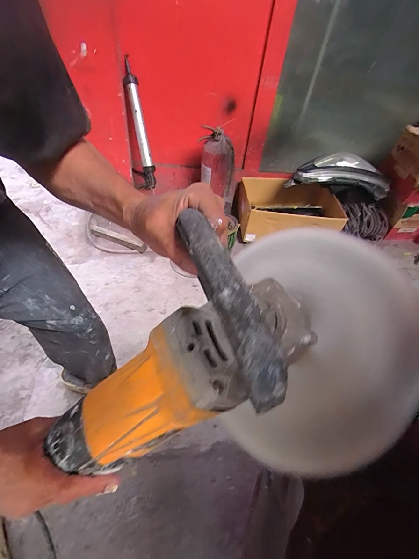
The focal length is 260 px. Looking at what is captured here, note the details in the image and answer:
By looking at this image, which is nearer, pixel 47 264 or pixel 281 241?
pixel 281 241

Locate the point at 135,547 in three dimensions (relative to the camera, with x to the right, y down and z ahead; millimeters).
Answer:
(-190, 694, 680)

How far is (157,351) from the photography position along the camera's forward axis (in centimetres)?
21.8

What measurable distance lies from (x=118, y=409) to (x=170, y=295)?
98.1 centimetres

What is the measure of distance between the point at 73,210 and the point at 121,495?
4.785 feet

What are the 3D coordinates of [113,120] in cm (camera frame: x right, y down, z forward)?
(-42.7, -70.5, 116.8)

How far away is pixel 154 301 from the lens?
1195mm

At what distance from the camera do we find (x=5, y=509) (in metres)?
0.24

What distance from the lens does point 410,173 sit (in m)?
1.32

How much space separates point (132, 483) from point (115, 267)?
0.88 metres

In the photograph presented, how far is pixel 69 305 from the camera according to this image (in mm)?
553

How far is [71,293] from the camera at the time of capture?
0.56 m

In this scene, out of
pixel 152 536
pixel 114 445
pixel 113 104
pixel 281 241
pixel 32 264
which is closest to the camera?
pixel 114 445

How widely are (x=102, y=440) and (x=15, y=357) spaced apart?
101.2cm

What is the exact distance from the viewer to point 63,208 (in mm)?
1620

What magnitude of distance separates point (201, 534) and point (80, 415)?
2.338ft

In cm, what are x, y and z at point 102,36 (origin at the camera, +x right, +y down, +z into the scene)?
(-41.1, -93.4, 101.0)

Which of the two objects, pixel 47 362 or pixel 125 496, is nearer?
pixel 125 496

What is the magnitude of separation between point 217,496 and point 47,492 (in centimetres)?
71.0

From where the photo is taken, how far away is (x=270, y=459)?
0.26m

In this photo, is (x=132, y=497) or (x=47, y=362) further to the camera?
(x=47, y=362)

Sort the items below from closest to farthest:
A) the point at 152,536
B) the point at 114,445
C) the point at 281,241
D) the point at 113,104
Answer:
the point at 114,445 → the point at 281,241 → the point at 152,536 → the point at 113,104

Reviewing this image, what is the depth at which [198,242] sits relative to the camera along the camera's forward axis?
17.1 cm
